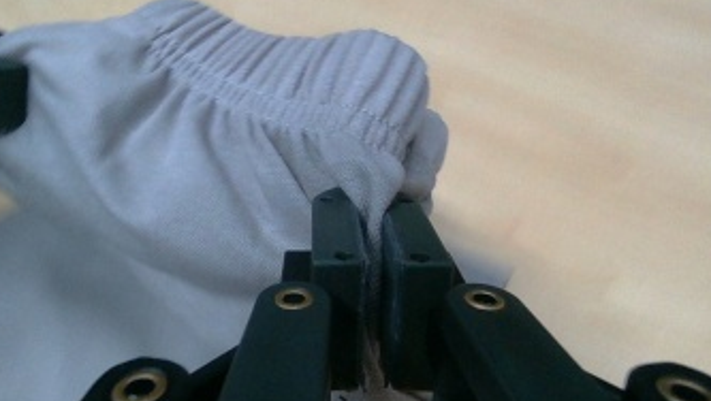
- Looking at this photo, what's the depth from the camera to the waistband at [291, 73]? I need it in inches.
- The waistband at [291, 73] sits about 4.5 inches away.
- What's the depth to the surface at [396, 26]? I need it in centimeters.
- Around 31.2 centimeters.
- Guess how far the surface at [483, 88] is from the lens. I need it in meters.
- Its depth is about 0.271 meters.
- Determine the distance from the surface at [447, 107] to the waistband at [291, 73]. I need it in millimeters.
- Looks like 164 millimeters.
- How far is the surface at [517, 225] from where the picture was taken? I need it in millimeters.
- Somewhere near 216 millimeters.
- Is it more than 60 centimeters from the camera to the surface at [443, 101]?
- no
